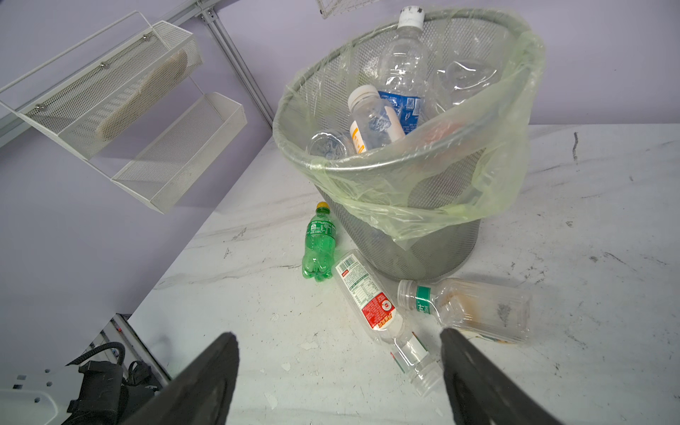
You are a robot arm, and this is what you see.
Consider two claims. First: the white cap near 364,90 is farther from the lens than the green bottle near 319,238. Second: the green bottle near 319,238 is farther from the lens than the white cap near 364,90. Which one is correct, the second claim or the first claim?
Options: the second claim | the first claim
Answer:
the second claim
Suppose the green bottle near 319,238 and the white cap near 364,90 traded spots. Would the green bottle near 319,238 then be nearer the camera than the white cap near 364,90?
Options: yes | no
Answer:
yes
